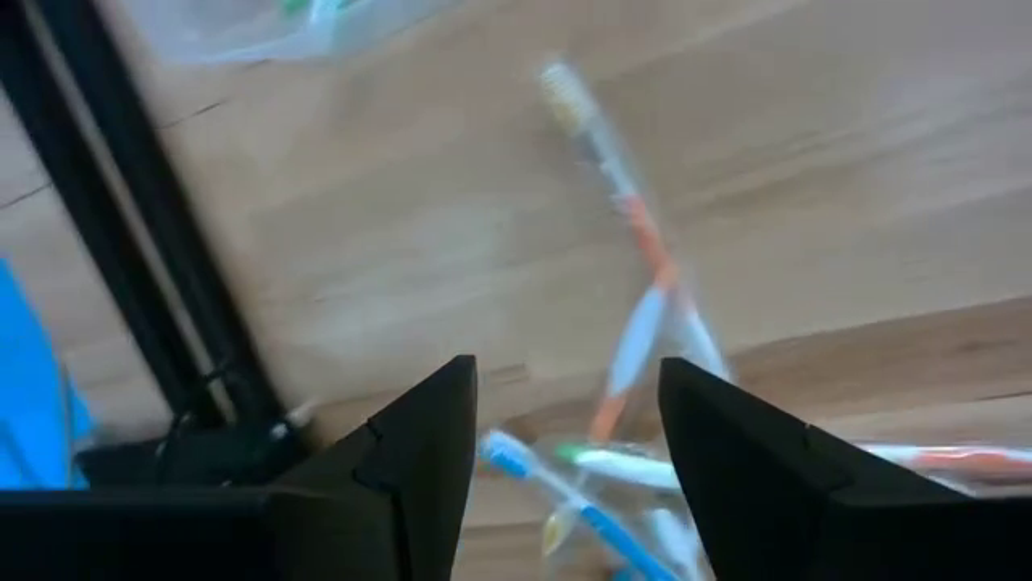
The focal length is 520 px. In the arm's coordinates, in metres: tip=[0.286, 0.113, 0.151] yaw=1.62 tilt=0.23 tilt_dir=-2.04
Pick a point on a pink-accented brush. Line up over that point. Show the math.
Pink-accented brush: at (650, 246)
Where the gripper would land: (604, 264)
Error right in the picture ≈ 0.020 m
Error up in the picture ≈ 0.009 m
Picture right, in the arm's axes = (cos(yaw), sin(yaw)) = (cos(1.62), sin(1.62)) = (-0.049, 0.999)
Picture up, in the arm's axes = (-sin(yaw), cos(yaw)) = (-0.999, -0.049)
Move = error right · picture right + error up · picture up = 0.020 · (-0.049, 0.999) + 0.009 · (-0.999, -0.049) = (-0.010, 0.020) m
Target = tip + move = (0.286, 0.113) + (-0.010, 0.020) = (0.276, 0.133) m
Length of the move = √((-0.010)² + 0.020²) = 0.022 m
Lined up to begin with (within 0.02 m)? 0.022 ≥ 0.02, so no
